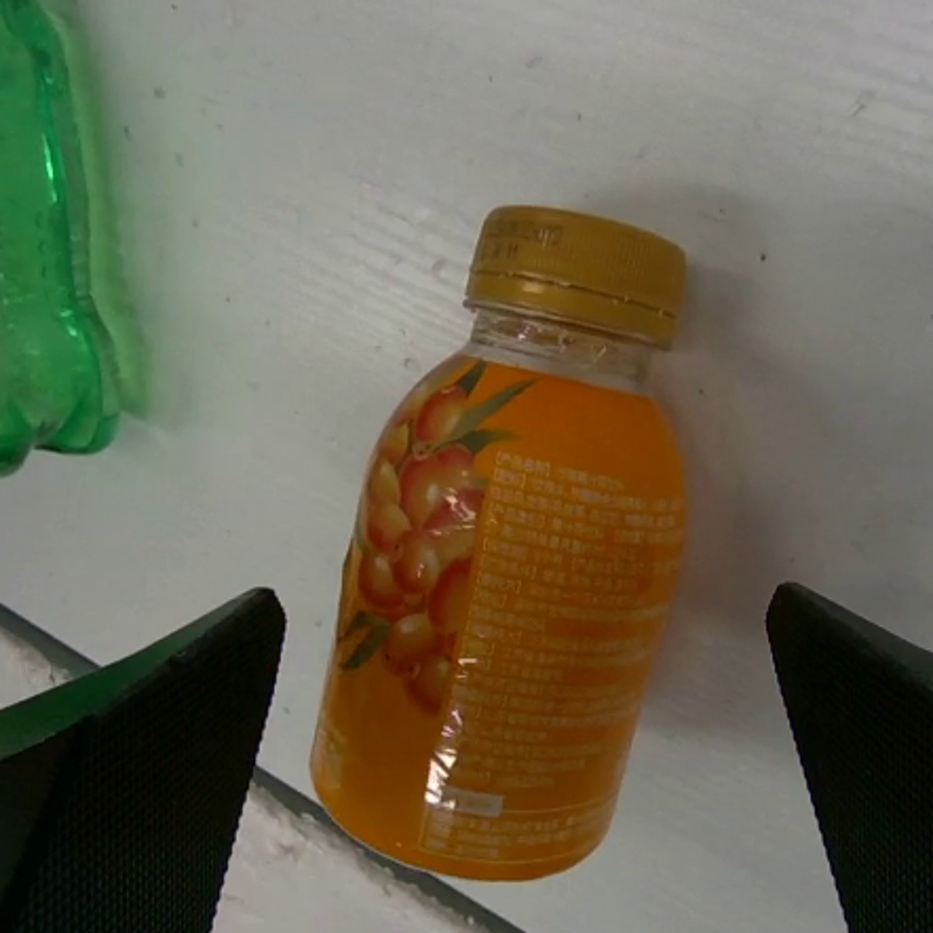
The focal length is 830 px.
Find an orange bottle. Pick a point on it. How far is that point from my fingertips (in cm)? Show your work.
Where the fingertips would meet: pixel (526, 584), depth ≈ 14.9 cm
Orange bottle: pixel (513, 554), depth ≈ 13.2 cm
Forward = object depth − fingertip depth = 13.2 − 14.9 = -1.7 cm
Right of the fingertips ≈ -0.2 cm
Down from the fingertips ≈ -0.7 cm
Distance = √(forward² + right² + down²) = √((-1.7)² + (-0.2)² + (-0.7)²) = 1.8 cm
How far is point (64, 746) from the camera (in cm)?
8.0
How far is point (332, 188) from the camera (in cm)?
19.4
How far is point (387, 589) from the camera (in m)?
0.14
